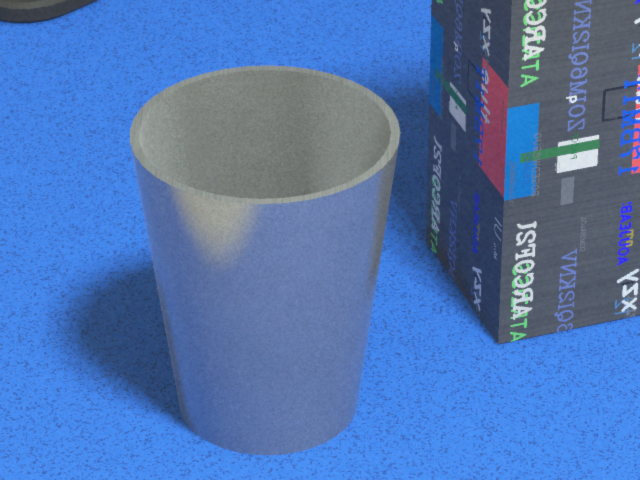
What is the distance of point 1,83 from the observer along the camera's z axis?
3.742ft

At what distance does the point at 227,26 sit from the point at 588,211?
26.4 centimetres

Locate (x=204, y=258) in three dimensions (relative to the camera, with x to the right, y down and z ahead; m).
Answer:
(-0.036, 0.006, 0.883)

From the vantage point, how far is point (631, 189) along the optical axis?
3.175 feet

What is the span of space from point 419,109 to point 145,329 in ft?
0.606

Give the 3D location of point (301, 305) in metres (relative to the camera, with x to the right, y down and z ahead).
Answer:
(-0.006, 0.021, 0.892)

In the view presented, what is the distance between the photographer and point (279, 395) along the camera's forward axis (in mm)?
915

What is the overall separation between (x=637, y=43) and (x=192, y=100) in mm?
150

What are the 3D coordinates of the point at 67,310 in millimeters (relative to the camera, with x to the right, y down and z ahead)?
(-90, 25, 1003)

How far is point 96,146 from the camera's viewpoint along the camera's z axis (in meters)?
1.099

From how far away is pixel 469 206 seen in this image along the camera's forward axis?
3.235ft

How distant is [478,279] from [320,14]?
0.766 ft

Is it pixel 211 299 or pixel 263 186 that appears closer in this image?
pixel 211 299

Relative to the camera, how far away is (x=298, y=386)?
91.4 cm

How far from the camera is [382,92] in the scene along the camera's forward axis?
1134 millimetres

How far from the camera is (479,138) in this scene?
0.963 meters

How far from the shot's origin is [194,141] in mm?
935

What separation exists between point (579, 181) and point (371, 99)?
87 millimetres

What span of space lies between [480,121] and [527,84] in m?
0.035
